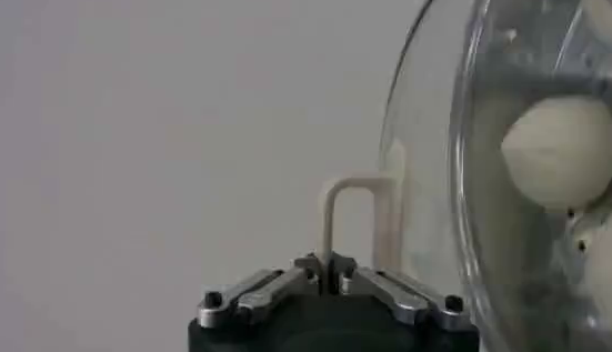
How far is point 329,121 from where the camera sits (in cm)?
49.1

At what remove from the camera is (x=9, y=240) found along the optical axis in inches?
20.78

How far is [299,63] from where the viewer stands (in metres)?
0.478

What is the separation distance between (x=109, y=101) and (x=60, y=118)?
74mm

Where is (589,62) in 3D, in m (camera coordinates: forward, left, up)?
(0.231, -0.181, 0.072)

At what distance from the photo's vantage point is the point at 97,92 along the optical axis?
48.8 cm

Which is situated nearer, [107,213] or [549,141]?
[549,141]

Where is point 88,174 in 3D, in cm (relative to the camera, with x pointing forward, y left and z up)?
(50.9, 30.4, 0.2)

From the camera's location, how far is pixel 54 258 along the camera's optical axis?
0.530m

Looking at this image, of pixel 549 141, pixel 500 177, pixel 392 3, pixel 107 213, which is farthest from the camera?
pixel 107 213

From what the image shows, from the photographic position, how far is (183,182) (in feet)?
1.661

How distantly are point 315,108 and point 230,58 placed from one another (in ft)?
0.426

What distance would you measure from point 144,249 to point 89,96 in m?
0.224

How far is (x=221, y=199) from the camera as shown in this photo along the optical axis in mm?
512

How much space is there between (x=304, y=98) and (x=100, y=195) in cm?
31.7

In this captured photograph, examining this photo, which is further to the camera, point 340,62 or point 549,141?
point 340,62

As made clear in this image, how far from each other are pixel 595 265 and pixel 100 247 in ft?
1.838

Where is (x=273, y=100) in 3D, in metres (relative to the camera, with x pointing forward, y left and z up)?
(0.487, 0.043, 0.101)

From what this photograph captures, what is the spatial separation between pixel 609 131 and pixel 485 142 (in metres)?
0.076

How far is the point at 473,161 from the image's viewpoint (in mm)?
277

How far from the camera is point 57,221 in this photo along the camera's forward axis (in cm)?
52.2

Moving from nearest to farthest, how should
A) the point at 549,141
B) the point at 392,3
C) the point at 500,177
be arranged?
1. the point at 549,141
2. the point at 500,177
3. the point at 392,3

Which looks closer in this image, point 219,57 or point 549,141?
point 549,141
